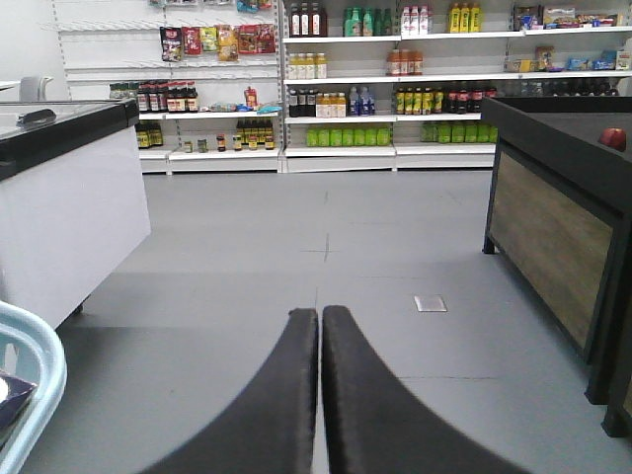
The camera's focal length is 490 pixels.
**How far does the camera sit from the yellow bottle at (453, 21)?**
377.3 cm.

